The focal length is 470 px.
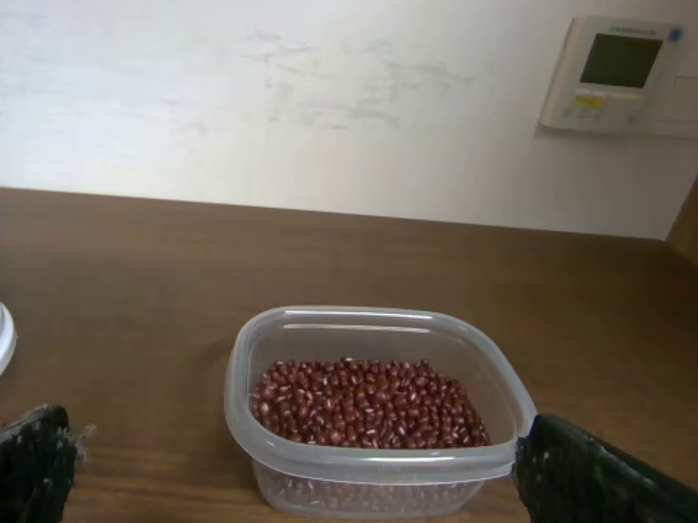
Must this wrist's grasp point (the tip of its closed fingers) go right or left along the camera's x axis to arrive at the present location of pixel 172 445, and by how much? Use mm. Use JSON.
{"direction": "left", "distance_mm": 99}

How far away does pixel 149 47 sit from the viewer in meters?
0.507

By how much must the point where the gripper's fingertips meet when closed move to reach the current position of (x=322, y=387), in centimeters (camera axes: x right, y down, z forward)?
(-0.7, 4.0, 18.5)

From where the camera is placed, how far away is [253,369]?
27.8 cm

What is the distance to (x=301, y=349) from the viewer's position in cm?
30.2

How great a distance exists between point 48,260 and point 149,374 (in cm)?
20.0

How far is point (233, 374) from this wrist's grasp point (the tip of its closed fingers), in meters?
0.166

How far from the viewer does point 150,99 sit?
1.749 ft

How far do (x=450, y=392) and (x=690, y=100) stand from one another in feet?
1.821

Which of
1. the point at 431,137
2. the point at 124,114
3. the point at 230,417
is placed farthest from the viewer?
the point at 431,137

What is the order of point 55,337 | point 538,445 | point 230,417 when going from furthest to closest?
point 55,337 > point 230,417 > point 538,445

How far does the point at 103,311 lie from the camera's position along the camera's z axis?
14.89 inches

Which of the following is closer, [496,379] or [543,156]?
[496,379]

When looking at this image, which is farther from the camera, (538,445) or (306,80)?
(306,80)

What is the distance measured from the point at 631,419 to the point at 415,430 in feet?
0.673

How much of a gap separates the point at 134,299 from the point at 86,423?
0.451ft

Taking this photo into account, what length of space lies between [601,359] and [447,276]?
16.2 centimetres

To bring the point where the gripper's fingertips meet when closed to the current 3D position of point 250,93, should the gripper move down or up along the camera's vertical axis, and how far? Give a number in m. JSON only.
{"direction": "up", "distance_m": 0.233}

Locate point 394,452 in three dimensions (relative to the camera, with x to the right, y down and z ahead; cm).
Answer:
(2.0, 8.8, 21.9)

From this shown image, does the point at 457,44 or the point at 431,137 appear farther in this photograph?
the point at 431,137

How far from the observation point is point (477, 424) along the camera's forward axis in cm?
28.5

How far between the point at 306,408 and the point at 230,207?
39.2 cm

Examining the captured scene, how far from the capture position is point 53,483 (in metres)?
0.082

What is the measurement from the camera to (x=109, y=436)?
0.909 feet

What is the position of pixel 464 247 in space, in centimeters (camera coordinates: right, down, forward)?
(14.0, -1.7, 59.8)

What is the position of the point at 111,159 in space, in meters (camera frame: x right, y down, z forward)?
(-0.296, -0.128, 0.560)

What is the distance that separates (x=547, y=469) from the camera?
0.296 feet
